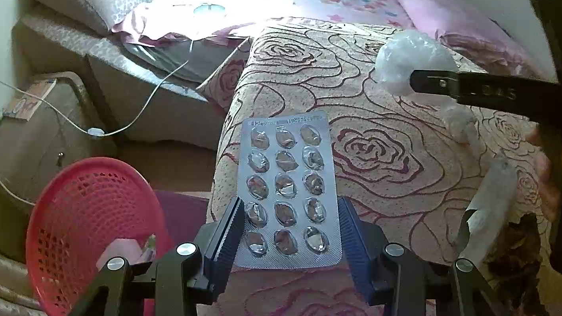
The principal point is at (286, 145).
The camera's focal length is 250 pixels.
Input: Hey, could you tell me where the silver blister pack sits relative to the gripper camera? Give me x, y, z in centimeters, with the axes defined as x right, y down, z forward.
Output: (-0.1, 2.5, 13.0)
